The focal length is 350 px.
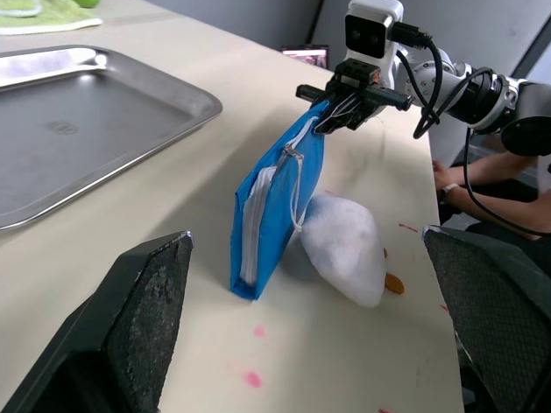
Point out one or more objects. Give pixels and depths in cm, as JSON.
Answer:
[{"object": "tray", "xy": [84, 127], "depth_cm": 33.3}, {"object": "plush duck", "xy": [343, 246], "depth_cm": 22.6}, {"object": "pack", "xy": [278, 206], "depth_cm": 21.1}]

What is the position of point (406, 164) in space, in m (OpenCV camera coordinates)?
(0.178, -0.056, 0.464)

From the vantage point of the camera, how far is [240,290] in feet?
0.736

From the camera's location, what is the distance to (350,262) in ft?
0.733

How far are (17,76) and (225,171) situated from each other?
0.241 m

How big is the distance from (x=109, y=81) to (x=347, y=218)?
35.5 centimetres

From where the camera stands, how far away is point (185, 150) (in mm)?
345

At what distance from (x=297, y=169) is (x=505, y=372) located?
17.6 cm

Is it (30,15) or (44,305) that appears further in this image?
(30,15)

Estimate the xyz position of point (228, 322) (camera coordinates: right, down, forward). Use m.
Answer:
(-0.029, 0.070, 0.209)

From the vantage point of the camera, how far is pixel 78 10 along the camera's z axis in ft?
1.924

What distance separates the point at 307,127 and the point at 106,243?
16.7 centimetres

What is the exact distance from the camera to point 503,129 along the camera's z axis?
1.318ft

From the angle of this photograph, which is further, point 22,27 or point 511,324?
point 22,27

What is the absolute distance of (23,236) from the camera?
21.8 centimetres

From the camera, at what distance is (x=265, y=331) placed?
21.2cm

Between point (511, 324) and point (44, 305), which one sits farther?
point (44, 305)

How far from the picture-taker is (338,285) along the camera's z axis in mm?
227
